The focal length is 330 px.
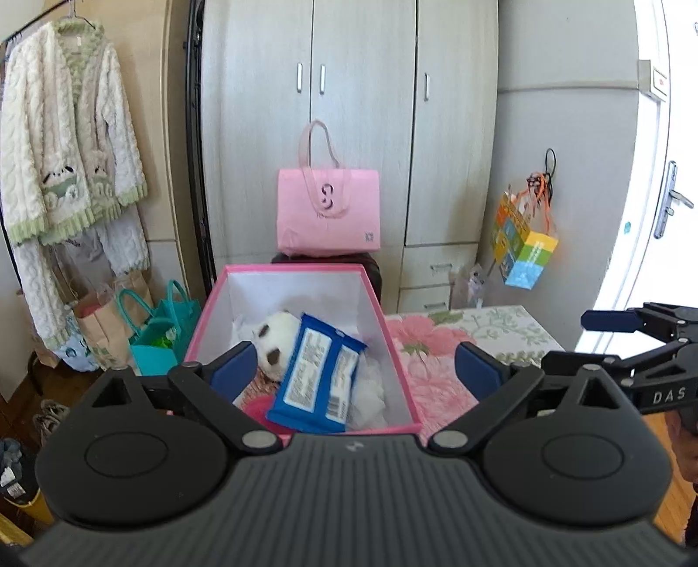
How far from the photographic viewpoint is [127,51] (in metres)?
0.750

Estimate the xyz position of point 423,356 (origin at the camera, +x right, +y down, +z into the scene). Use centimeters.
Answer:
(10.4, 12.7, 45.5)

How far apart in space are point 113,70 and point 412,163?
3.545 feet

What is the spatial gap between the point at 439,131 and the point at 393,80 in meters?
0.244

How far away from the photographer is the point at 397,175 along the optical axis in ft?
3.563

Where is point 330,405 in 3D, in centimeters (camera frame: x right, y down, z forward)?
(-2.0, 13.2, 29.8)

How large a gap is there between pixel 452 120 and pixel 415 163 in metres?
0.213

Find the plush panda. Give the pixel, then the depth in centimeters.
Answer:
(277, 338), 33.5 centimeters

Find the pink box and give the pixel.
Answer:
(395, 349)

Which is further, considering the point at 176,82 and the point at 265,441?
the point at 176,82

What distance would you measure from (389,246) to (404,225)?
0.309ft

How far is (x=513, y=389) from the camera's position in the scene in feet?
0.254

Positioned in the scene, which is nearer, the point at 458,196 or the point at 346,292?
the point at 346,292

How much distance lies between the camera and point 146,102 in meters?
0.866

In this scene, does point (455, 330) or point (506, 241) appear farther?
point (506, 241)

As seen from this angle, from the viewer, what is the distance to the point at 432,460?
0.054 meters

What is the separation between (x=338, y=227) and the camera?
97.2 centimetres

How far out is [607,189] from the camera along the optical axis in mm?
609

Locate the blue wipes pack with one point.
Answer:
(316,375)

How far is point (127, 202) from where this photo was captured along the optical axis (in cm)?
85.9
